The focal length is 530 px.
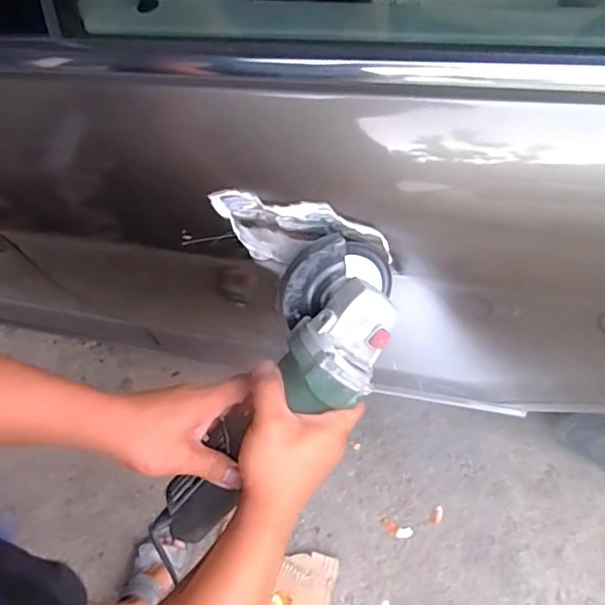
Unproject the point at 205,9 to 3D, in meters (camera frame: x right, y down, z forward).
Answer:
(-0.079, -0.241, 0.432)

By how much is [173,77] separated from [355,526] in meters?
1.036

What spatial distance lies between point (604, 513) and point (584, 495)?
52 millimetres

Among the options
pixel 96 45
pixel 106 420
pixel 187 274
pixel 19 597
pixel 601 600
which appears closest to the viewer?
pixel 106 420

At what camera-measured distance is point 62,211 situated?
0.557m

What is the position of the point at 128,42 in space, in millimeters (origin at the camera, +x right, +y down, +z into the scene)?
(-144, -216, 438)

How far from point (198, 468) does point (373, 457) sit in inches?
36.21

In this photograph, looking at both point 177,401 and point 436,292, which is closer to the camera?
point 177,401

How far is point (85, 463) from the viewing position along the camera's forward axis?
126.7cm

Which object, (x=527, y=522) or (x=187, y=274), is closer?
(x=187, y=274)

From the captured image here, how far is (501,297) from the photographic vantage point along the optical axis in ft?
1.760

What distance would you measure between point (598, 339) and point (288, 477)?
0.392 metres

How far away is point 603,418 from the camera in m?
0.893

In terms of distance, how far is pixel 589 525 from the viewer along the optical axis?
1.171 meters

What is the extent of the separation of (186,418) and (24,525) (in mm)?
1096

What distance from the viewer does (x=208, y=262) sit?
2.575 feet

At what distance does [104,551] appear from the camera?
3.907 feet

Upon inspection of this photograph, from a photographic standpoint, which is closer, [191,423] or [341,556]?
[191,423]

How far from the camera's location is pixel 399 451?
4.139ft

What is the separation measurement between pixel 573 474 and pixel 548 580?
23.8cm

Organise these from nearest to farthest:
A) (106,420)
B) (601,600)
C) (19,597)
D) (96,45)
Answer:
1. (106,420)
2. (96,45)
3. (19,597)
4. (601,600)

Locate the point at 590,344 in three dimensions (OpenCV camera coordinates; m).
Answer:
(0.319, 0.047, 0.583)

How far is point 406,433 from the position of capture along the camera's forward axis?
1.279 metres
